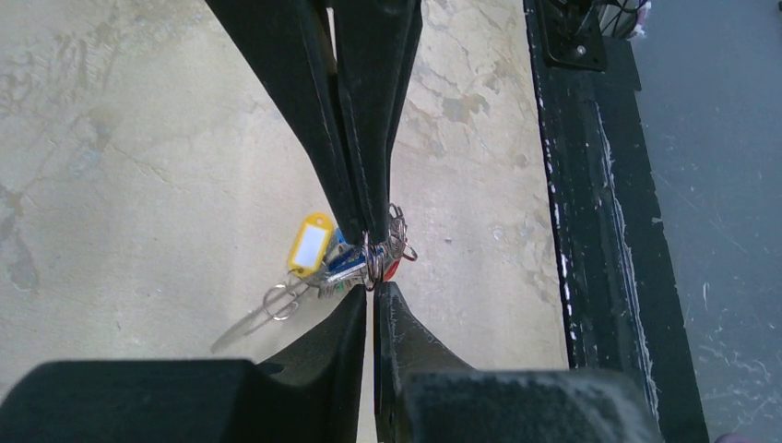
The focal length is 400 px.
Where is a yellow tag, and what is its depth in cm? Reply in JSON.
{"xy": [305, 258], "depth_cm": 26.8}
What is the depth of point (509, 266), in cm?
32.1
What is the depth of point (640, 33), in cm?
44.5
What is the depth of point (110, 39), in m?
0.29
